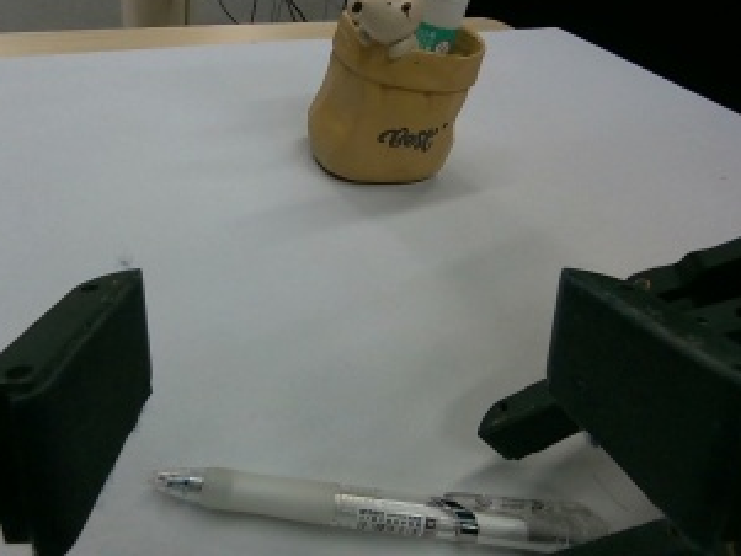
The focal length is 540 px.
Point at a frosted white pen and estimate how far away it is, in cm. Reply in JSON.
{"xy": [540, 525], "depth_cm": 16.1}
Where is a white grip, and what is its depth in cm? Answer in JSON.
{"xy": [291, 500], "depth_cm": 15.6}
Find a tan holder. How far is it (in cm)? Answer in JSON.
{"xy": [390, 102], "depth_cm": 26.7}
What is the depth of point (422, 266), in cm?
25.7
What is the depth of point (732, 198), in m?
0.369
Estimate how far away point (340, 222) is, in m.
0.272
